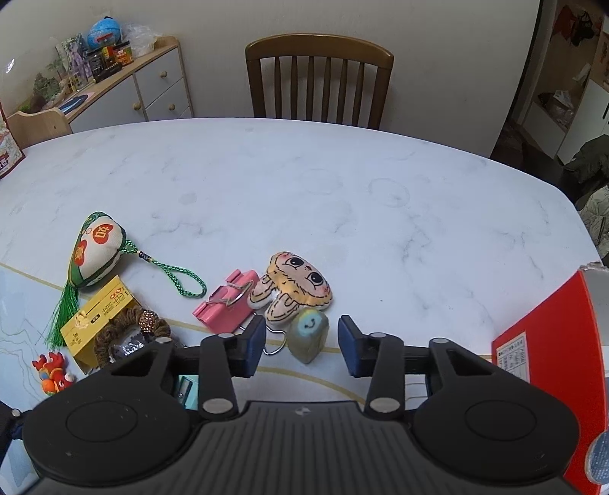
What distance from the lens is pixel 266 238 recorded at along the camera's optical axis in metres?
0.25

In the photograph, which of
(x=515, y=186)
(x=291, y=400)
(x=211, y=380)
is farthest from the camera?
(x=515, y=186)

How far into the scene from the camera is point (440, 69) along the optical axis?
75.5 centimetres

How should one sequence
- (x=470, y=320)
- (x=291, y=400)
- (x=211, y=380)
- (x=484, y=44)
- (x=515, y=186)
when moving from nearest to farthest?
(x=211, y=380), (x=291, y=400), (x=470, y=320), (x=515, y=186), (x=484, y=44)

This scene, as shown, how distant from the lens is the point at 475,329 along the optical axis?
19.5 cm

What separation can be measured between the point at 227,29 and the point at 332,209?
91.1cm

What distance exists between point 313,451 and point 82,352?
0.651 feet

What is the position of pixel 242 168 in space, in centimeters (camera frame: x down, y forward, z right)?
(-9.6, 30.6, -6.6)

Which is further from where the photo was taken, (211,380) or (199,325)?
(199,325)

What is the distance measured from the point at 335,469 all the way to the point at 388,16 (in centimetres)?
103.8

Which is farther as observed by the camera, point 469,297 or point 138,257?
point 138,257

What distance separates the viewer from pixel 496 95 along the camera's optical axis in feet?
2.52

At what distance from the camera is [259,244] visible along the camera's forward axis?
0.24 metres

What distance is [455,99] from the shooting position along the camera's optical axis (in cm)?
83.6

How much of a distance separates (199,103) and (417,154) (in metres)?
0.99

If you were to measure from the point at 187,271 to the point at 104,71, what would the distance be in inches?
32.17

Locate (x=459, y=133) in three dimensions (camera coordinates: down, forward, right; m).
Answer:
(-0.485, 0.945, 0.635)

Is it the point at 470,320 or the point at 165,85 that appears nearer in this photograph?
the point at 470,320

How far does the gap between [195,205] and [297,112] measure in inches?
30.06

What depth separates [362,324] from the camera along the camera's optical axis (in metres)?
0.20

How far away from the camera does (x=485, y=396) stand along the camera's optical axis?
5.2 centimetres

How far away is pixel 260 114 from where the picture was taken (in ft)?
2.90

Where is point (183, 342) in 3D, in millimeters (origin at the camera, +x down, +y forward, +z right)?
(65, 190, -87)
